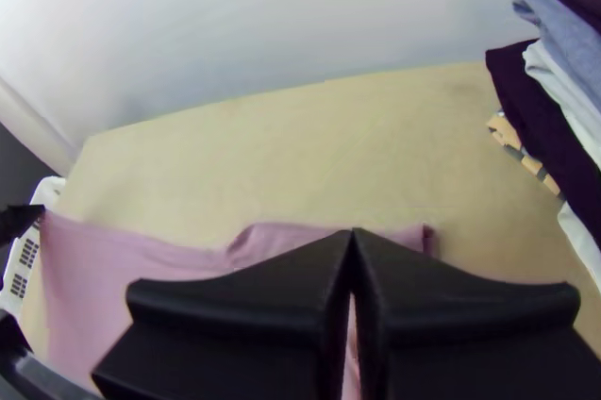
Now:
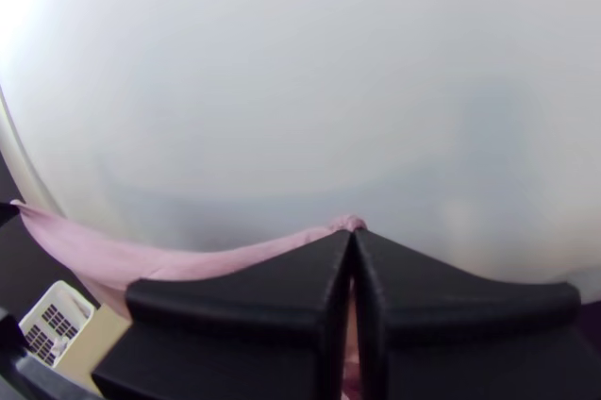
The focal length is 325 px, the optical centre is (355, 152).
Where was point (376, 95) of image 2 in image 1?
out of view
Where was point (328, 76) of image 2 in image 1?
out of view
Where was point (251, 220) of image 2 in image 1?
out of view
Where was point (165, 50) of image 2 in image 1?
out of view
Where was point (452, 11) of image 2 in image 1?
out of view
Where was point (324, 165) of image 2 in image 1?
out of view
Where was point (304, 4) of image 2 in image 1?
out of view
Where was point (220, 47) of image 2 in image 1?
out of view
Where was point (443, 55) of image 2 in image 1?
out of view
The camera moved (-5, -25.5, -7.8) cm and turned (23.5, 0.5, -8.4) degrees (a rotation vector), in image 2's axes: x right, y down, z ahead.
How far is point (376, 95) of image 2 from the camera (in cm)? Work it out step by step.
Same point in image 1: out of view, so can't triangulate
Depth by eye ≈ 33.2 cm
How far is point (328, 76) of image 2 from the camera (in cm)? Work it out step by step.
Same point in image 1: out of view, so can't triangulate
Depth by eye ≈ 33.3 cm
